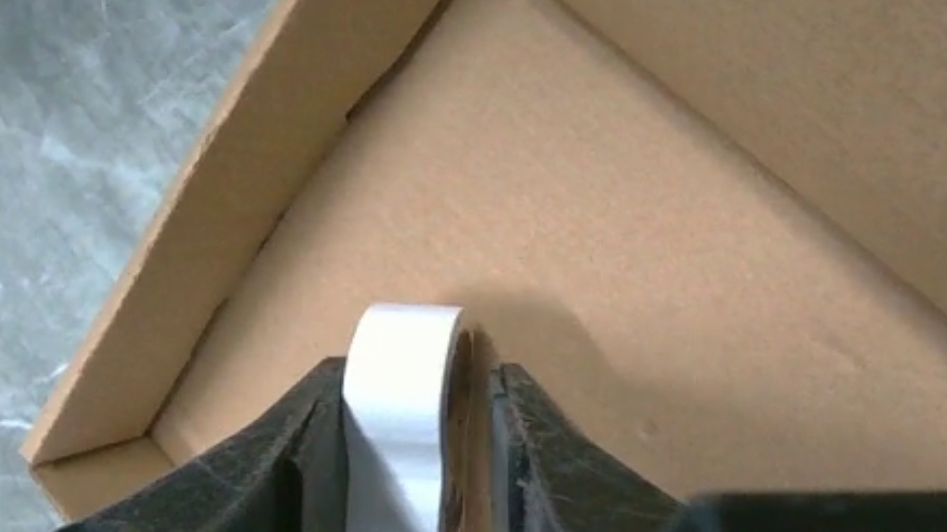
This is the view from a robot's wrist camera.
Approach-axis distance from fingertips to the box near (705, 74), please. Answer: 0.016 m.
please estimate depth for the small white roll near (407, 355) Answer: 0.135 m.
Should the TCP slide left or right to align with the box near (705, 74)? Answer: Right.
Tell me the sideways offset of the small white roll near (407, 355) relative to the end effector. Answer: 0.004 m to the left.
